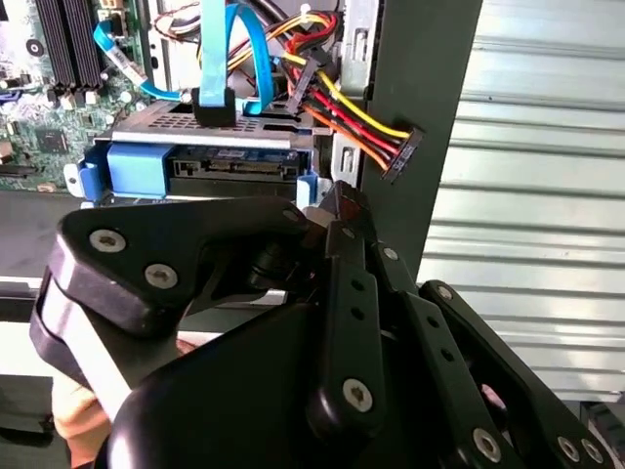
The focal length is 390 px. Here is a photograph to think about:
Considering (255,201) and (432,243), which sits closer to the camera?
(255,201)

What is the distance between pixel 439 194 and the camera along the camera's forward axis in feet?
1.208

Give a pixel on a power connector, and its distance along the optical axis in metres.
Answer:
[400, 156], 0.152 metres

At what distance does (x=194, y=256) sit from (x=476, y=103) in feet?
1.029

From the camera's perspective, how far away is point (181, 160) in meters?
0.189

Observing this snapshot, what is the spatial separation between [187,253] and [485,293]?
41.5cm

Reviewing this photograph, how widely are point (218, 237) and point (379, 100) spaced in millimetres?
96

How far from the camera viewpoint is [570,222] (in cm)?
38.1

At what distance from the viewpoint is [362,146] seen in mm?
160

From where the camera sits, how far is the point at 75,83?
0.962 feet

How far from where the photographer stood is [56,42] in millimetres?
281

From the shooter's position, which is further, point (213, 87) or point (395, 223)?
point (395, 223)

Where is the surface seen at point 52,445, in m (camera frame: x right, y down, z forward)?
(-1.158, 0.949, 1.708)

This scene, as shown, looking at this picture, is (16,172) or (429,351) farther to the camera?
(16,172)

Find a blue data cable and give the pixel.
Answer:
(210, 59)

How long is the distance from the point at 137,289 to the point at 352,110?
4.49 inches

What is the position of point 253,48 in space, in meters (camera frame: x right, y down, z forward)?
(-0.030, -0.095, 0.198)

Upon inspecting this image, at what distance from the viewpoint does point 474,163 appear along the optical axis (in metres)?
0.352

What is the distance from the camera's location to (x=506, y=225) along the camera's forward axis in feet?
1.260
